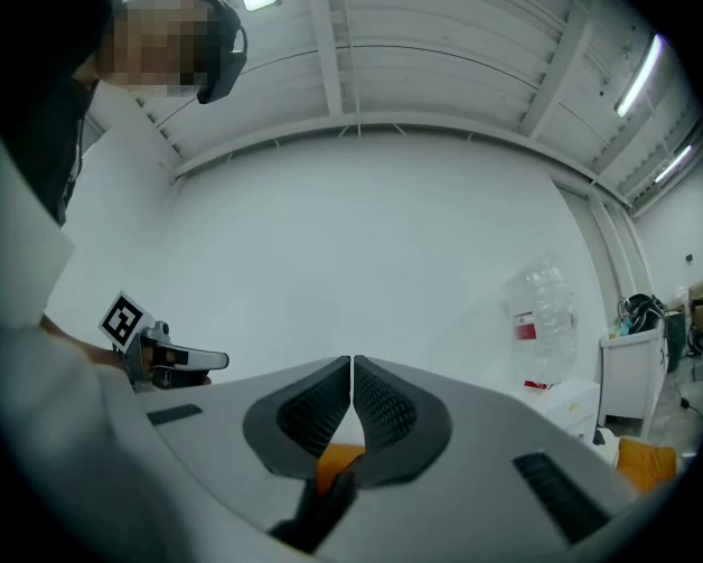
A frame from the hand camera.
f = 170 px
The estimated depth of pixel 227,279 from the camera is 786 mm.
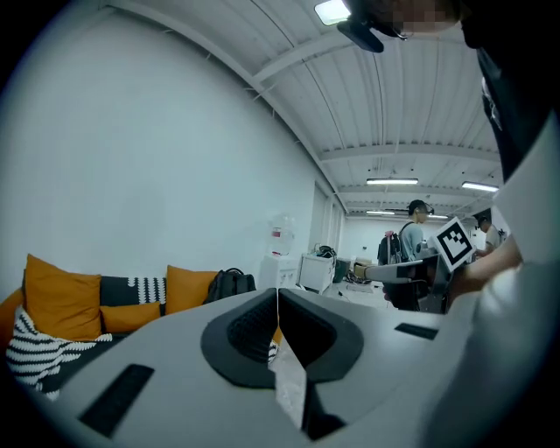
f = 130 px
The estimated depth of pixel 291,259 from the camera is 1417 mm.
